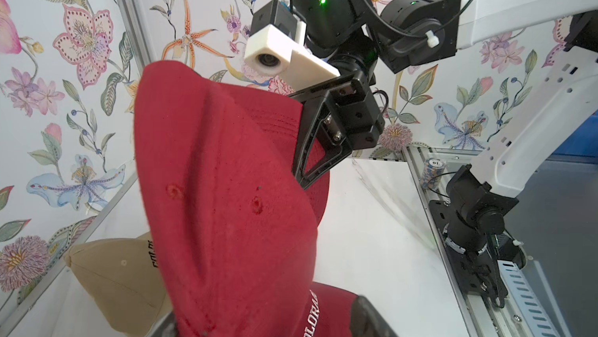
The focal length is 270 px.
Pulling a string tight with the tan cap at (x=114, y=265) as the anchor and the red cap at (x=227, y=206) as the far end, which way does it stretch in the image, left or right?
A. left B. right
B
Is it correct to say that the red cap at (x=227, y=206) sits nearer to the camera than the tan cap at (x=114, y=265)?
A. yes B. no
A
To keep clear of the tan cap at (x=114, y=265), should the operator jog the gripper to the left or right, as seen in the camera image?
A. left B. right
B
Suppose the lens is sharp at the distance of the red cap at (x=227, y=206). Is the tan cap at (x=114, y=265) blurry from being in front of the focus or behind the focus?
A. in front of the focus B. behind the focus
B
